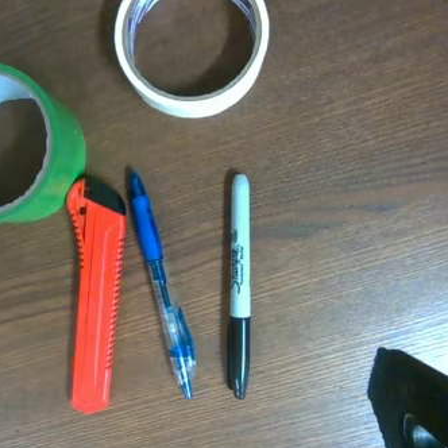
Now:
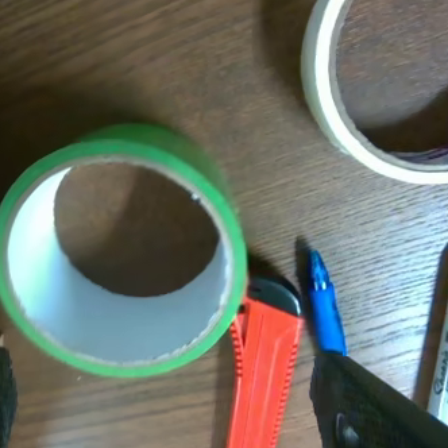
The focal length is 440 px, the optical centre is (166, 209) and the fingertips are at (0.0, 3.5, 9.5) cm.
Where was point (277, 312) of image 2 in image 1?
[105, 210]
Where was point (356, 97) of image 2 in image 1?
[158, 72]
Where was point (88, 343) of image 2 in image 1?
out of view
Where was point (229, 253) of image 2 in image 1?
[49, 129]
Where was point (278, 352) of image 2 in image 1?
[107, 242]
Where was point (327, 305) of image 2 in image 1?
[142, 209]
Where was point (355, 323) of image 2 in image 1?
[171, 234]
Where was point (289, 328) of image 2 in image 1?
[114, 223]
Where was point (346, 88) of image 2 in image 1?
[150, 68]
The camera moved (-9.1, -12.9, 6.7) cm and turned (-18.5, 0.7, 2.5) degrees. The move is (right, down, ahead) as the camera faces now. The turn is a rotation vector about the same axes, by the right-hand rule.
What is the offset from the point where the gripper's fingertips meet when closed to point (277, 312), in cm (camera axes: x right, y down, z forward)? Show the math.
Match in image 1: (105, 210)
Lens distortion: small
With the camera's turn undone = (105, 210) rotated by (18.5, -0.7, -2.5) degrees = (93, 66)
Shift in y = 66 - 312 = -246 px
Pixels from centre = 66 - 209 = -143 px
Depth = (focal length · move down - pixels from centre · move ahead) / shift = (440 · (-12.9) - (-143) · 6.7) / (-246) = (-5676 - (-958.1)) / (-246) = -4717.9 / (-246) = 19.2 cm
Right of the camera = (x - centre x) · depth / focal length = (277 - 166) · 19.2 / 440 = 4.8 cm
Down from the camera = (y - centre y) · depth / focal length = (312 - 209) · 19.2 / 440 = 4.5 cm
Offset = (right, down, depth) - fingertips = (4.8, 4.5, 19.2) - (0.0, 3.5, 9.5) = (4.8, 1.0, 9.7) cm
Between the fingers? no
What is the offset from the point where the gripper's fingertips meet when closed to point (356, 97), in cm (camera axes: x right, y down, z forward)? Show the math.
Match in image 1: (158, 72)
Lens distortion: small
With the camera's turn undone = (158, 72) rotated by (18.5, -0.7, -2.5) degrees = (140, -108)
Shift in x = 140 - 356 = -216 px
Pixels from centre = 140 - 166 = -26 px
Depth = (focal length · move right - pixels from centre · move ahead) / shift = (440 · (-9.1) - (-26) · 6.7) / (-216) = (-4004 - (-174.2)) / (-216) = -3829.8 / (-216) = 17.7 cm
Right of the camera = (x - centre x) · depth / focal length = (356 - 166) · 17.7 / 440 = 7.6 cm
Down from the camera = (y - centre y) · depth / focal length = (97 - 209) · 17.7 / 440 = -4.5 cm
Offset = (right, down, depth) - fingertips = (7.6, -4.5, 17.7) - (0.0, 3.5, 9.5) = (7.6, -8.0, 8.2) cm
Between the fingers? no
